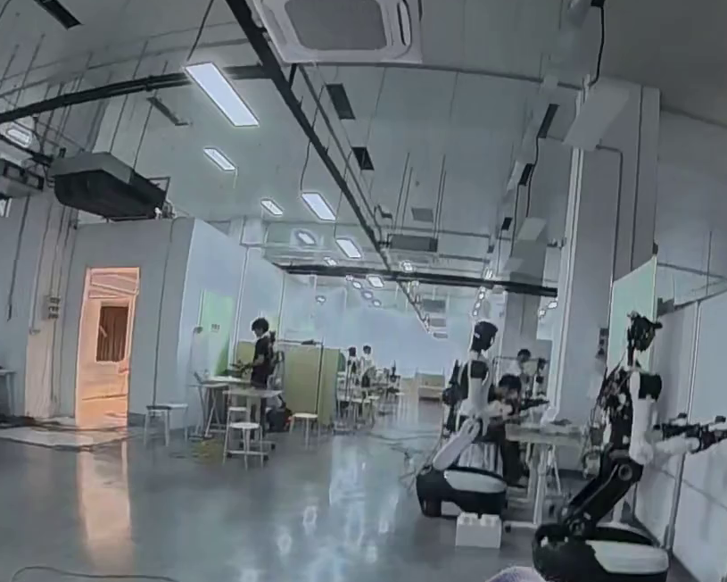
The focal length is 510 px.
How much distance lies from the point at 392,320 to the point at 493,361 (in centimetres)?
342.2

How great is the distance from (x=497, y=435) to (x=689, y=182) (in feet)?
15.43

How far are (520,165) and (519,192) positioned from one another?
1.354ft

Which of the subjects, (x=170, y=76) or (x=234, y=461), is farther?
(x=234, y=461)

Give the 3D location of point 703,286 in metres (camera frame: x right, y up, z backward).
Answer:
(4.633, 0.301, -6.011)

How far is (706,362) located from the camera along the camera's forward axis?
8.246 ft

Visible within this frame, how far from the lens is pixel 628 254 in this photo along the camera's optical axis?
214.97 inches

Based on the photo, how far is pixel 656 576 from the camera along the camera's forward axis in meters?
1.87

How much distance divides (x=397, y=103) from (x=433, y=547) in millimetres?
5845

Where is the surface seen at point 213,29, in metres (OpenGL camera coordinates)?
(-1.542, 2.507, -4.509)

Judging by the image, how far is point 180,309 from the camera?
679.7 cm

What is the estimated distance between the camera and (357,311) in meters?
7.33

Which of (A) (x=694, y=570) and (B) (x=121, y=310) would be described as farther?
(B) (x=121, y=310)

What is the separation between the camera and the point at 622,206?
18.215 feet

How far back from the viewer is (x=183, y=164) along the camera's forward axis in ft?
24.12

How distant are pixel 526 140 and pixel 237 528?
5.78 meters

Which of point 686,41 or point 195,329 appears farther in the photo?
point 195,329

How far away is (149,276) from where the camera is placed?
7.04 meters

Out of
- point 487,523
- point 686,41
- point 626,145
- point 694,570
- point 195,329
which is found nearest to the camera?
point 694,570

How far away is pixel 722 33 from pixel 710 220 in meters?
2.95

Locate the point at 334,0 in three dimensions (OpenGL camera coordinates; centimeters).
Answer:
(-28.3, 176.7, -287.5)

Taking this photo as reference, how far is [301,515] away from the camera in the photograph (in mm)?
3531

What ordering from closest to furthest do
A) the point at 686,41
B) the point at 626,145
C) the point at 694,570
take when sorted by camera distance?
the point at 694,570 < the point at 686,41 < the point at 626,145
